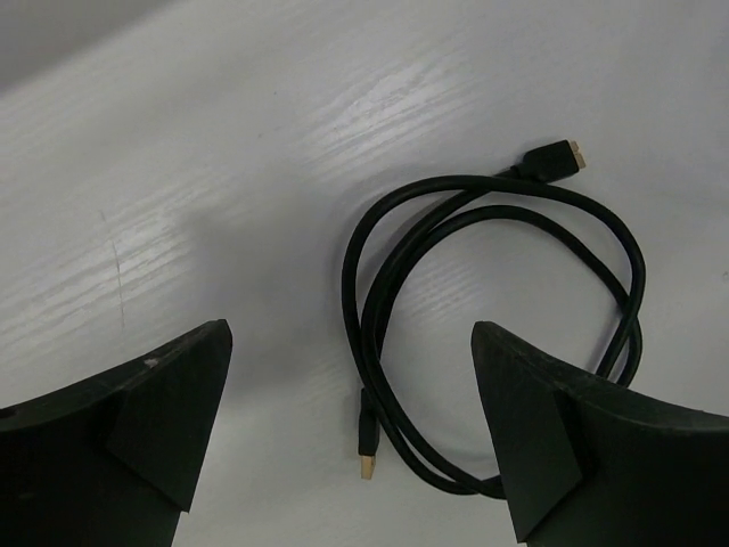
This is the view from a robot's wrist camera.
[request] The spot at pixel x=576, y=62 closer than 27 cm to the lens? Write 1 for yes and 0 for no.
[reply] 1
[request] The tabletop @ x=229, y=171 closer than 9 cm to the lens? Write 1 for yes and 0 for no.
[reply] 0
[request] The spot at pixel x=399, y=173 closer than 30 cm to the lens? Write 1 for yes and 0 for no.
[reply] 1
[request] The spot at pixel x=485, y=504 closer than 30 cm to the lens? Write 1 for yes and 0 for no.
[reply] 1
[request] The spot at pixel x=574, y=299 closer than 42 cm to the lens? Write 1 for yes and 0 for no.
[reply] 1
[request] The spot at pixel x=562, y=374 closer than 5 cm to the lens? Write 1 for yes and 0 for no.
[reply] 0
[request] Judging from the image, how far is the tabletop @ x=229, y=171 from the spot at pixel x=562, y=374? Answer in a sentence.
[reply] The vector from the tabletop @ x=229, y=171 to the spot at pixel x=562, y=374 has a length of 13.0 cm.
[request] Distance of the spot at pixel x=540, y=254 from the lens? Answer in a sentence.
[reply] In this image, the depth of the spot at pixel x=540, y=254 is roughly 19.5 cm.
